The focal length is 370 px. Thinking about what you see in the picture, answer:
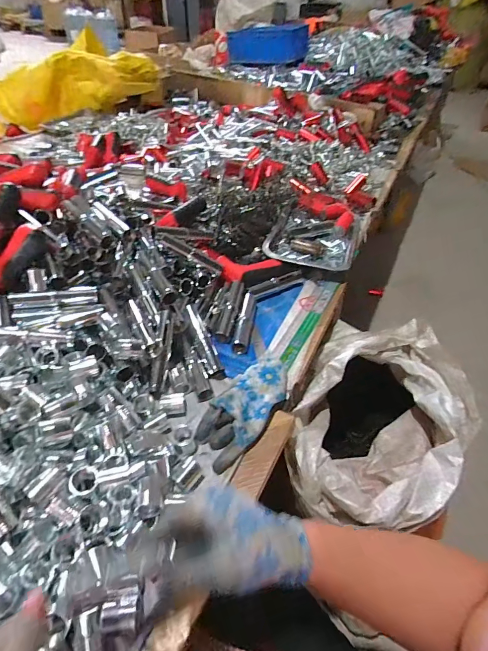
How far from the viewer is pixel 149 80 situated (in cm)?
132.6

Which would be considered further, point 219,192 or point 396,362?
point 219,192

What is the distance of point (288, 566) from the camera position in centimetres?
31.2

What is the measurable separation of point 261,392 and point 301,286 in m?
0.281

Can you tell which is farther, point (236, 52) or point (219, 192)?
point (236, 52)

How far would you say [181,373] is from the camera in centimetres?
56.1

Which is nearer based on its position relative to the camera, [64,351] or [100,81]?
[64,351]

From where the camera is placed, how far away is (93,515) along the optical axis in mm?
412

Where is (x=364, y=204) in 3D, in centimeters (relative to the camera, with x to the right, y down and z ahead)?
(30.7, -31.0, 93.9)

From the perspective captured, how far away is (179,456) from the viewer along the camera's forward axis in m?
0.481

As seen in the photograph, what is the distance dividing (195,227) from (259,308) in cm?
25.5

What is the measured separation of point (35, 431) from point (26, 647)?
247 mm

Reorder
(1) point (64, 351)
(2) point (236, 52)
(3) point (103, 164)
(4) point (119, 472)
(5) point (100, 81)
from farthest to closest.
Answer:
1. (2) point (236, 52)
2. (5) point (100, 81)
3. (3) point (103, 164)
4. (1) point (64, 351)
5. (4) point (119, 472)

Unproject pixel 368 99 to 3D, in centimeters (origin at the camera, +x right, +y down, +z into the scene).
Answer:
(43.6, -79.1, 128.4)

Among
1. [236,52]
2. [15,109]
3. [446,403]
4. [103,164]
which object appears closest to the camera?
[446,403]

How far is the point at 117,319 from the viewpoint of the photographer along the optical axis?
594mm

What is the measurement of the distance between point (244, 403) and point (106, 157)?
0.916 metres

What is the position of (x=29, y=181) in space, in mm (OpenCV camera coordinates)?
(-383, -256, 653)

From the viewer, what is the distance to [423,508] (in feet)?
1.670

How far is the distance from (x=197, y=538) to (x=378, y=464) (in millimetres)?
397

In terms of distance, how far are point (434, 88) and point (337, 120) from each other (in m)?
1.073

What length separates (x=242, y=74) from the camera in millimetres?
1825

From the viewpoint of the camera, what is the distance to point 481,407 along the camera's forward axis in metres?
2.453
